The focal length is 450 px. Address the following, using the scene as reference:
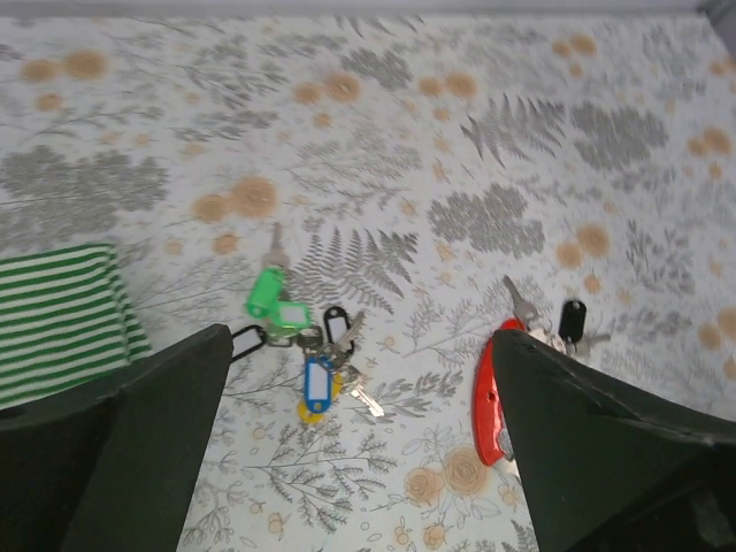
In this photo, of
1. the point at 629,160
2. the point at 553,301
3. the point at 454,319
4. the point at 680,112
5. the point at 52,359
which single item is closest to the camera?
the point at 52,359

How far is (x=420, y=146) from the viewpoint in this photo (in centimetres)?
48.8

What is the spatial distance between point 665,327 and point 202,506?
0.476m

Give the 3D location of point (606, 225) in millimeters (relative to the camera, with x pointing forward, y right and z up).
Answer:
(502, 267, 63)

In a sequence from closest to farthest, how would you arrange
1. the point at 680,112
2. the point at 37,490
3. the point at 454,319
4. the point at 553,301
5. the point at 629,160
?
the point at 37,490, the point at 454,319, the point at 553,301, the point at 629,160, the point at 680,112

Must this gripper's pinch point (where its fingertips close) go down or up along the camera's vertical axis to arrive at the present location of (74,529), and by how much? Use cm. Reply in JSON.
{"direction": "down", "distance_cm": 2.2}

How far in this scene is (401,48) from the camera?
0.535 metres

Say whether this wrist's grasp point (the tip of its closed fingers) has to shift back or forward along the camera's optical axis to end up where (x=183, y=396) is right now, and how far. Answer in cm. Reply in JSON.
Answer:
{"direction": "back", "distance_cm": 3.7}

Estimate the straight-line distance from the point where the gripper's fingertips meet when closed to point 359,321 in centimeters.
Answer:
25.4

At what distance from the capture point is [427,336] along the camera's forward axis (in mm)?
413

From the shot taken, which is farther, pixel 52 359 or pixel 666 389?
pixel 666 389

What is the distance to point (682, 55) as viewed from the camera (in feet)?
2.114

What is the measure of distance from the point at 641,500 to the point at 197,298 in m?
0.368

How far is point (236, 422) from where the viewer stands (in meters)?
0.356

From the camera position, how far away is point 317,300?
0.404m

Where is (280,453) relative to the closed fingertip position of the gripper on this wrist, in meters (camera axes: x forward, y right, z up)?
(0.205, -0.068, -0.118)

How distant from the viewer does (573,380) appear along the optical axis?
97mm

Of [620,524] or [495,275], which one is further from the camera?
[495,275]

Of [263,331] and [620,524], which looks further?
[263,331]

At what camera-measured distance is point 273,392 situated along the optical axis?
1.211 ft

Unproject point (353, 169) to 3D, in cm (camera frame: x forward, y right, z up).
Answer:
(46.1, -1.8, 11.6)

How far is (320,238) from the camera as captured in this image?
42.6 centimetres

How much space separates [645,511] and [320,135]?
0.452 meters

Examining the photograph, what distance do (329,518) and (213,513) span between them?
3.44 inches

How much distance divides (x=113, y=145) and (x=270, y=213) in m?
0.161

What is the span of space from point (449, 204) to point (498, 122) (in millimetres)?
138

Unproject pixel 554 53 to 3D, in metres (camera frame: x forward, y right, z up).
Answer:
(0.589, 0.245, 0.304)
